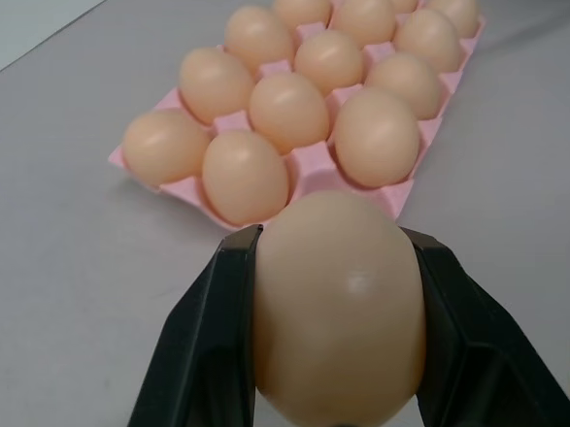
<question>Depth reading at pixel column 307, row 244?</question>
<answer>7.5 cm</answer>
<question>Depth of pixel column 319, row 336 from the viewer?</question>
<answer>6.8 cm</answer>
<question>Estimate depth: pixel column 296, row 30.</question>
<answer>23.5 cm</answer>
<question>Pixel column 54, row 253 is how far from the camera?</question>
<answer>17.9 cm</answer>
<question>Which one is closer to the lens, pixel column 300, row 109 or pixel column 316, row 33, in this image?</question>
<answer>pixel column 300, row 109</answer>
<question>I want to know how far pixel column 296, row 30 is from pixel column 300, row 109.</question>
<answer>8.5 cm</answer>
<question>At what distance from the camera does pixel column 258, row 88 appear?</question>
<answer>18.2 cm</answer>
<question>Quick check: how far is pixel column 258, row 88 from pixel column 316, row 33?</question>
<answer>7.5 cm</answer>
